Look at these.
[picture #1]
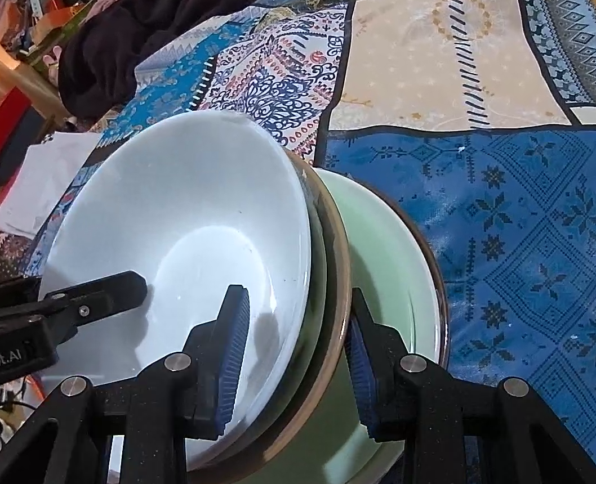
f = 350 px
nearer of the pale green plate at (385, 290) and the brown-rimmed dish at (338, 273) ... the brown-rimmed dish
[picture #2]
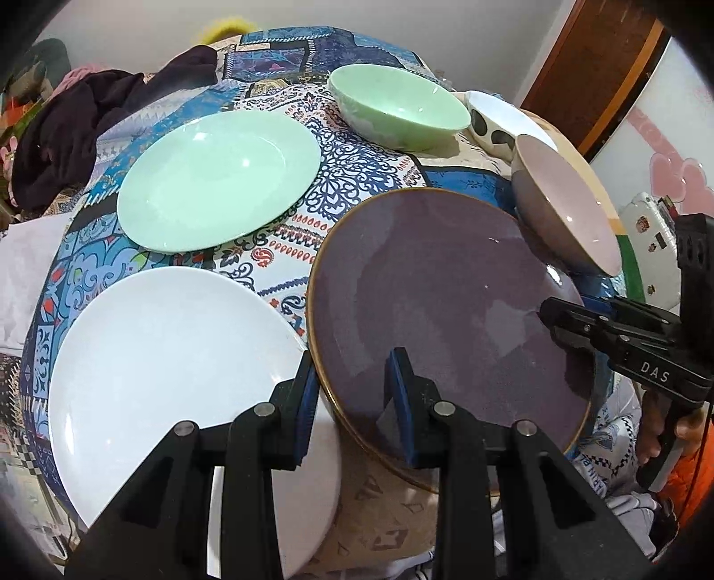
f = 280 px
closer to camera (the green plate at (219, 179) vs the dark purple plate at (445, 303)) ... the dark purple plate
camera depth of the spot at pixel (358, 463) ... 11.5 cm
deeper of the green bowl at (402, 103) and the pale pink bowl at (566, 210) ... the green bowl
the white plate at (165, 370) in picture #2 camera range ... 12.4 cm
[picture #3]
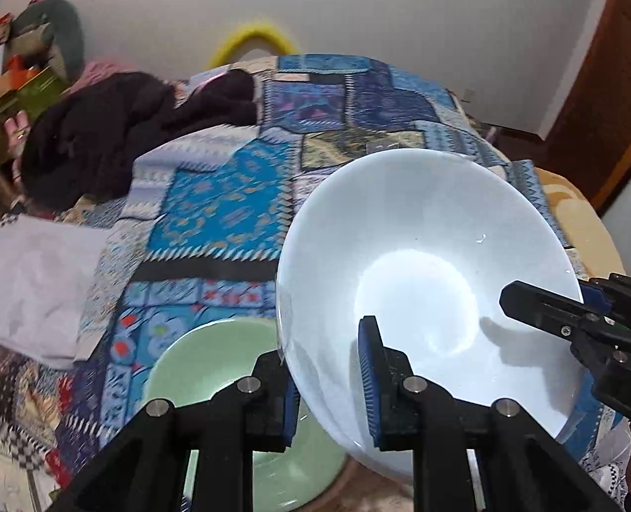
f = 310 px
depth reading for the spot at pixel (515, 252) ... 14.0 cm
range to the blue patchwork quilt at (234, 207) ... 36.5 cm
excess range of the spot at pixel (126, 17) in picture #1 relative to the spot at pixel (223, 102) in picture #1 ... 27.7 cm
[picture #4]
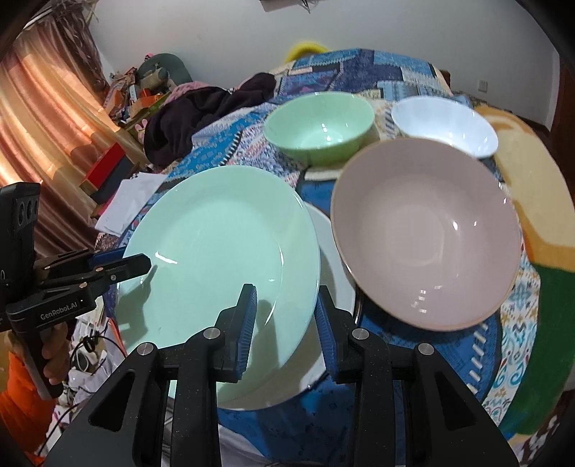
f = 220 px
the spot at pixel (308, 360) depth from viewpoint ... 13.3 cm
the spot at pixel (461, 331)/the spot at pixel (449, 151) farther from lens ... the spot at pixel (449, 151)
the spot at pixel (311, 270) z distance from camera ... 11.8 cm
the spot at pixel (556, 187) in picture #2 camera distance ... 22.7 cm
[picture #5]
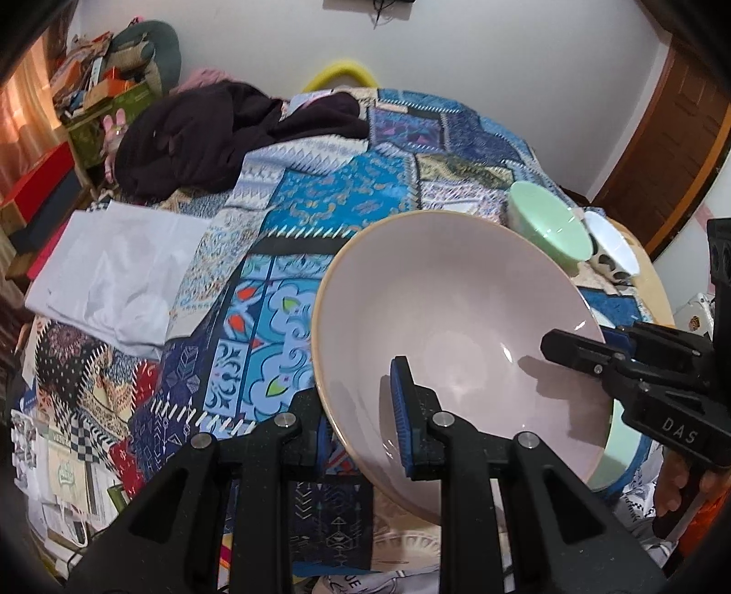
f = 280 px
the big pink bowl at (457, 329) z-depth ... 15.8 cm
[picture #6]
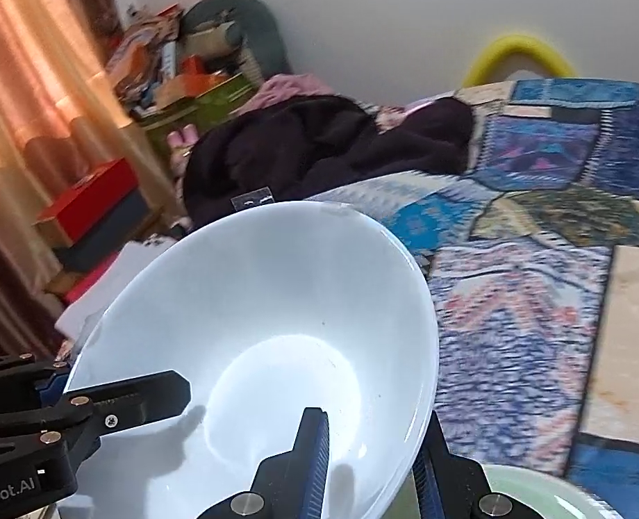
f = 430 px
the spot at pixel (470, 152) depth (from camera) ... 67.0 cm
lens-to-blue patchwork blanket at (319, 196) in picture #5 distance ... 32.4 cm
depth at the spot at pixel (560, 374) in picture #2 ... 14.0 cm
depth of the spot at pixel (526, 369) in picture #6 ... 25.9 cm
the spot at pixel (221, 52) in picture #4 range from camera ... 113.0 cm
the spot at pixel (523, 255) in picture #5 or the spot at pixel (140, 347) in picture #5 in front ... the spot at pixel (523, 255) in picture #5
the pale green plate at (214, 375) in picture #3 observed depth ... 20.9 cm
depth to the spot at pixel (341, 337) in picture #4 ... 7.5 cm
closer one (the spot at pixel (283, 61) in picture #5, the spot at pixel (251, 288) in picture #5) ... the spot at pixel (251, 288) in picture #5
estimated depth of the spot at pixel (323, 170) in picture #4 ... 24.2 cm
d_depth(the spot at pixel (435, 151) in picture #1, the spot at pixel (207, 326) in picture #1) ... 9.1 cm
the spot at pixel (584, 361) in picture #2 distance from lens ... 14.2 cm
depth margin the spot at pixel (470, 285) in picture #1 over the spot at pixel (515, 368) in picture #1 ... 2.9 cm
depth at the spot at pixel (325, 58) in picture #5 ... 101.4 cm
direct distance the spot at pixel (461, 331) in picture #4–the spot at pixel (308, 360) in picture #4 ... 11.6 cm
